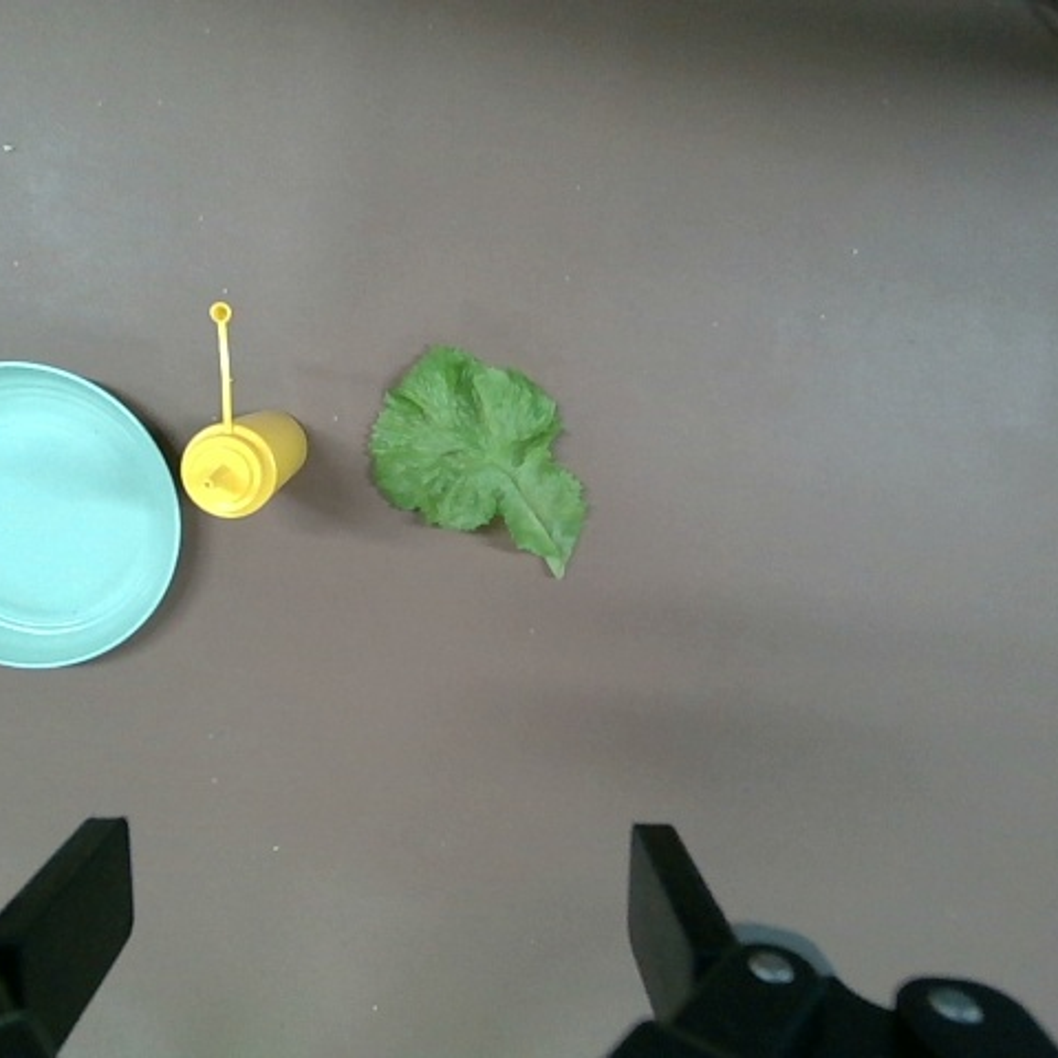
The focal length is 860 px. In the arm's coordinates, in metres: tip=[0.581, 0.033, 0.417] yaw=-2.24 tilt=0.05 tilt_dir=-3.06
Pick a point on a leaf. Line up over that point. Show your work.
Leaf: pixel (466, 430)
Where the gripper would land: (401, 529)
Gap right in the image: about 0.043 m
Gap up in the image: about 0.066 m
Image right, in the arm's axes = (cos(yaw), sin(yaw)) = (cos(-2.24), sin(-2.24)) = (-0.620, -0.784)
Image up, in the arm's axes = (-sin(yaw), cos(yaw)) = (0.784, -0.620)
Move = gap right * image right + gap up * image up = 0.043 * (-0.620, -0.784) + 0.066 * (0.784, -0.620) = (0.025, -0.075) m
Goal = tip + move = (0.581, 0.033) + (0.025, -0.075) = (0.606, -0.042) m
Length of the move = sqrt(0.025^2 + (-0.075)^2) = 0.079 m
Lined up before the move (within 0.02 m)? 0.079 >= 0.02, so no
